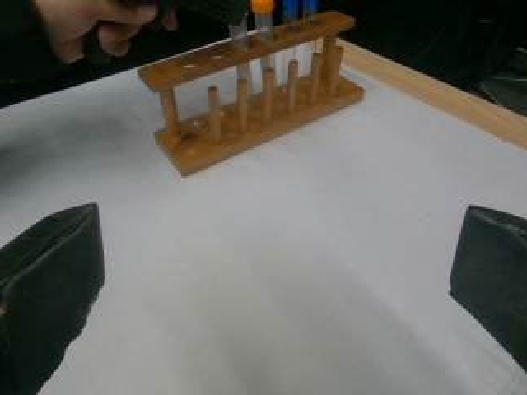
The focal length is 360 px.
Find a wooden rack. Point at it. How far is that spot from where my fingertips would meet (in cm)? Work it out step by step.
Where the fingertips would meet: at (268, 218), depth ≈ 11.2 cm
Wooden rack: at (200, 140), depth ≈ 35.9 cm
Ahead = object depth - fingertip depth = 35.9 - 11.2 = 24.7 cm
Right of the fingertips ≈ -4.8 cm
Down from the fingertips ≈ -6.3 cm
Total distance = √(ahead² + right² + down²) = √(24.7² + (-4.8)² + (-6.3)²) = 25.9 cm
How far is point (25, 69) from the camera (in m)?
0.302
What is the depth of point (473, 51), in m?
1.449
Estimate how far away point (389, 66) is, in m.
0.528
